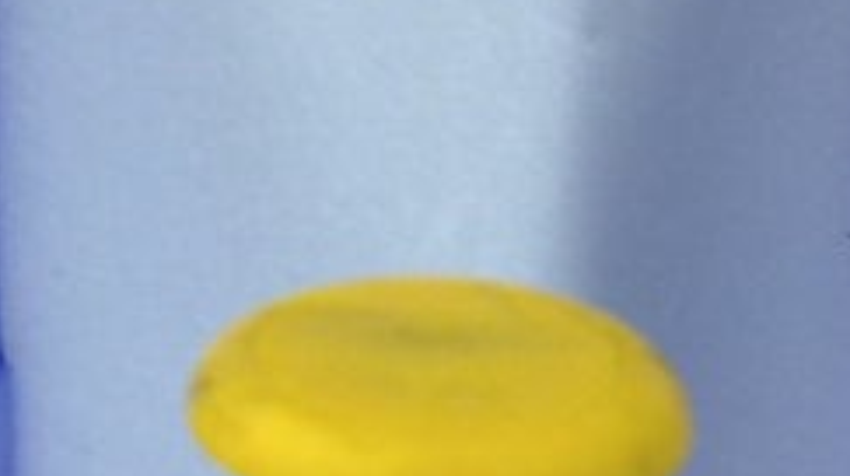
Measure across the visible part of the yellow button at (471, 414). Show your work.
Real span ~ 4.2 cm
Edges: (190, 414), (687, 414)
Apparent span = 687 - 190 = 497 px
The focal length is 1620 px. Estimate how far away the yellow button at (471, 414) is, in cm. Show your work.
Depth = focal length * real span / apparent span = 1620 * 4.2 / 497 = 13.7 cm
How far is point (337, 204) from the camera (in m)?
0.308
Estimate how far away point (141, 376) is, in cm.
31.3
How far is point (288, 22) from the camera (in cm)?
30.0
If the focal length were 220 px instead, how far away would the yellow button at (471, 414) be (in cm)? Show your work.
Depth = focal length * real span / apparent span = 220 * 4.2 / 497 = 1.9 cm
